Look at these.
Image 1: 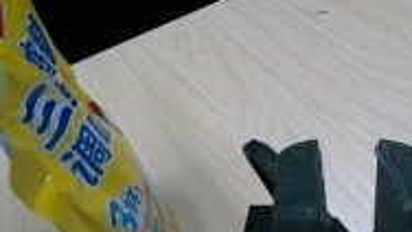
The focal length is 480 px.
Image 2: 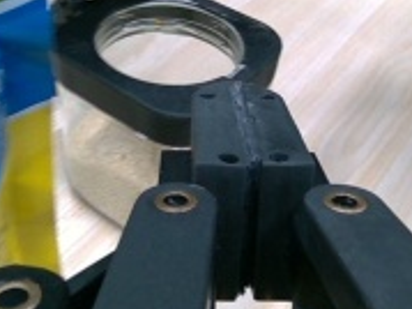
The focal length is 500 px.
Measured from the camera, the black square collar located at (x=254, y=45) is 0.197 m away.
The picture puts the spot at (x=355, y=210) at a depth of 0.074 m.
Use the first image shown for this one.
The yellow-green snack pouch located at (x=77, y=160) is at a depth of 0.200 m.
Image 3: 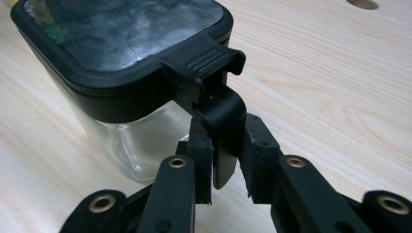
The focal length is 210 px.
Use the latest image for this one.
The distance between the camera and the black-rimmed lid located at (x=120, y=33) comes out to 0.081 m.
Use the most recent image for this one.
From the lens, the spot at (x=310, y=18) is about 0.286 m away.
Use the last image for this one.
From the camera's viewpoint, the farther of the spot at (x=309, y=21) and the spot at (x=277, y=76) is the spot at (x=309, y=21).
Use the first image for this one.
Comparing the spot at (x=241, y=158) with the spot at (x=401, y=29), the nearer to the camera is the spot at (x=241, y=158).
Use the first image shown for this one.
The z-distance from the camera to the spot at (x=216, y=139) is 0.377 m.
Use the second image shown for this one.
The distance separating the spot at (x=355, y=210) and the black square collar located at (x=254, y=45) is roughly 0.133 m.
